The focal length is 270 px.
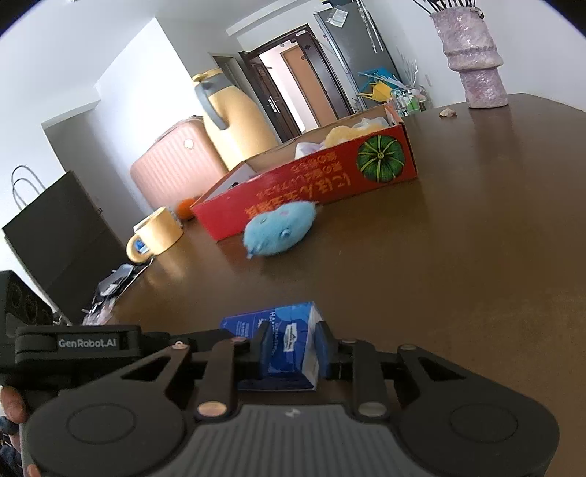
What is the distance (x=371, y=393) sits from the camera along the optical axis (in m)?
0.07

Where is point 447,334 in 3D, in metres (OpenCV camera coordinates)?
(0.090, 0.041, 0.137)

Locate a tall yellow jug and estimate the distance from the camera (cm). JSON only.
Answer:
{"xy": [234, 121], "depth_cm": 54.9}

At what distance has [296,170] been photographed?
32.6 cm

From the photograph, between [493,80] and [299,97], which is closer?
[493,80]

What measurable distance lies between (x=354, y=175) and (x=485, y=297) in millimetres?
223

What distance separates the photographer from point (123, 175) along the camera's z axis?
126.65 inches

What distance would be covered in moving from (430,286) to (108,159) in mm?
4290

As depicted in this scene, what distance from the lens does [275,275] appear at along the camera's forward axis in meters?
0.28

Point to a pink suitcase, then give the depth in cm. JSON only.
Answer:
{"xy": [172, 161], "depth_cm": 67.4}

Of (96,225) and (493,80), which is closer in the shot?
(493,80)

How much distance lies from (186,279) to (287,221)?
19.0 cm

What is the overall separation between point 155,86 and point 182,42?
65.0 cm

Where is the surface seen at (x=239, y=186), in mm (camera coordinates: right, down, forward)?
(-73, -105, 359)

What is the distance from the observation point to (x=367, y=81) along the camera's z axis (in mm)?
2338

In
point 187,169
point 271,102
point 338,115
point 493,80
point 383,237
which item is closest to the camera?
point 383,237

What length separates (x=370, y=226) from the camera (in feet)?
0.87

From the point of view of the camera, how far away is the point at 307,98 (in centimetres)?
438.2

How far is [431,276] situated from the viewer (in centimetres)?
17.7

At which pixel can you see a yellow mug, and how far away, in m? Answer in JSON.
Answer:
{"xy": [158, 235], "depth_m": 0.562}
